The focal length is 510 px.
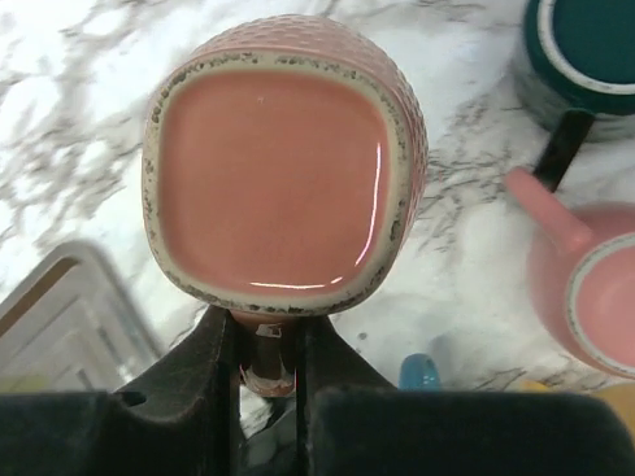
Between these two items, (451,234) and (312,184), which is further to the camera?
(451,234)

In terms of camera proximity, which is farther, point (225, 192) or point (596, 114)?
point (596, 114)

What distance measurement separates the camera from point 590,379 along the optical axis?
0.988 ft

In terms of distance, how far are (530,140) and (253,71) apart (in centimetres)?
25.7

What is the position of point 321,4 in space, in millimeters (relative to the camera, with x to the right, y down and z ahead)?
(3, -159, 345)

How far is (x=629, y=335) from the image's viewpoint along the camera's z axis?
0.659 feet

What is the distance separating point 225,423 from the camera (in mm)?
79

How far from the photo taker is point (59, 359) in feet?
1.47

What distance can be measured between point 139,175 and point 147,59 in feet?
0.31

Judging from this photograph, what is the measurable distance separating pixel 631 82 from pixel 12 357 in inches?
20.60

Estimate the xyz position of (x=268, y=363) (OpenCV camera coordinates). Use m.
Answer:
(-0.012, 0.030, 0.120)

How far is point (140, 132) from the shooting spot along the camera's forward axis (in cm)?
40.4

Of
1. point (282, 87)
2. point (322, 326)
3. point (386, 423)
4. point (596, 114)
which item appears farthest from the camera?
point (596, 114)

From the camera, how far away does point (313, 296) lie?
0.10 metres

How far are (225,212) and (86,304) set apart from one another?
0.39 m

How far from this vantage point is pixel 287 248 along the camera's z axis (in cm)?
10.0

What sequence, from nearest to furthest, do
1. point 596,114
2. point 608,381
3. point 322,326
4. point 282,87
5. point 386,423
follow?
point 386,423
point 282,87
point 322,326
point 596,114
point 608,381

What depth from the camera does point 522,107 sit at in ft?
1.00

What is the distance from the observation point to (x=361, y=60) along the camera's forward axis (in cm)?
9.6

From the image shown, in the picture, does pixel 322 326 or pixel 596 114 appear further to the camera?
pixel 596 114

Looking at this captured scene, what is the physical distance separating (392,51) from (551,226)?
169mm

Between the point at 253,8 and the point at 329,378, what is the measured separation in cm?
34.1

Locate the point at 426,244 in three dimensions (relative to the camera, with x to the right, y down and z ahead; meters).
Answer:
(0.070, 0.004, 0.330)
